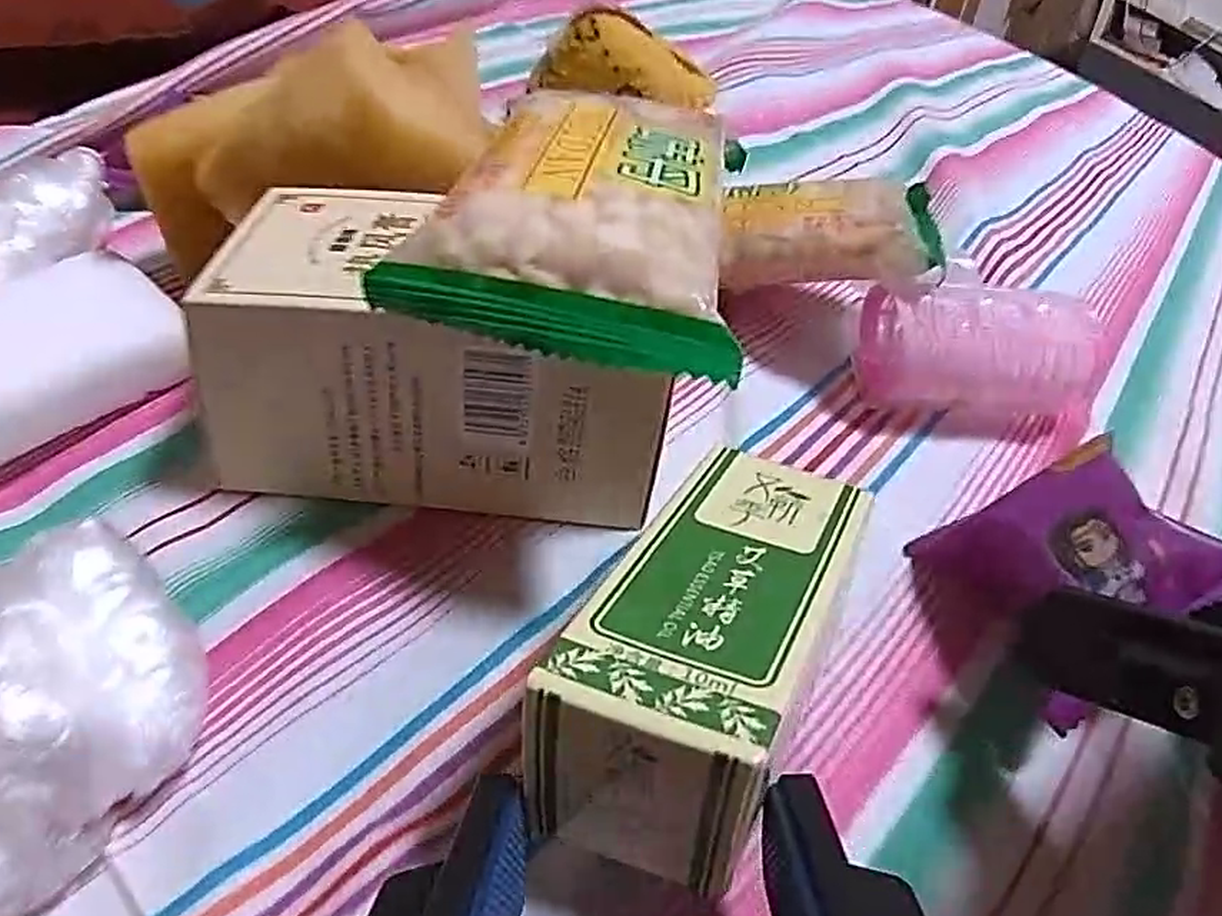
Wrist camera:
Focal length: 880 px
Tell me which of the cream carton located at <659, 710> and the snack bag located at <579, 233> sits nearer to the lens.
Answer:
the cream carton
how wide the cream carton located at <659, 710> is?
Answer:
31 mm
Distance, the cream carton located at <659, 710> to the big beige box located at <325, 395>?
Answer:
98 mm
